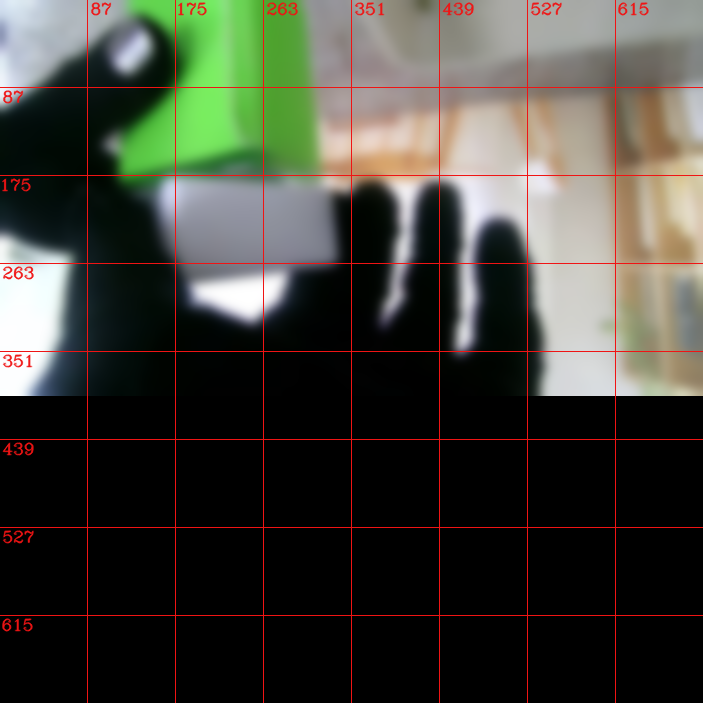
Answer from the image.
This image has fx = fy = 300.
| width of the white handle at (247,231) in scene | 2.6cm |
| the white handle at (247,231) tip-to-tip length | 4.9cm |
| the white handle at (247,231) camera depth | 8.2cm |
